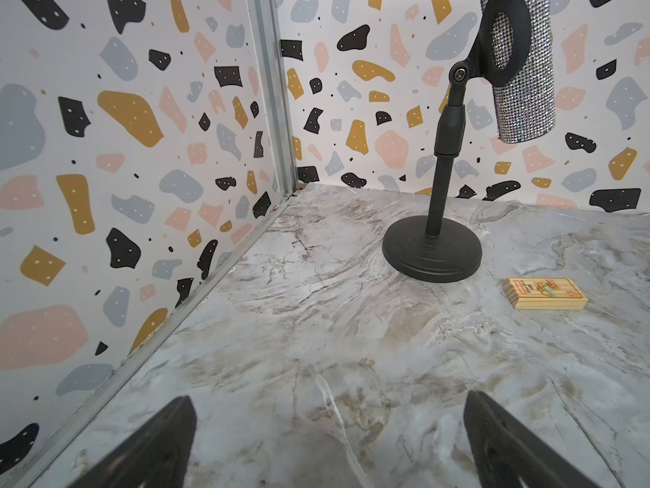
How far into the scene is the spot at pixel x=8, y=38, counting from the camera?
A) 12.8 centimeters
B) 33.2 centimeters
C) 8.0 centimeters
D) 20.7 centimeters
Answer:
D) 20.7 centimeters
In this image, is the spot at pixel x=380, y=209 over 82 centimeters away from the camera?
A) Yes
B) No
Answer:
B) No
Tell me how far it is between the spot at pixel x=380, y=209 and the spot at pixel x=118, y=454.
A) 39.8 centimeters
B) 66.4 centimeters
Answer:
A) 39.8 centimeters
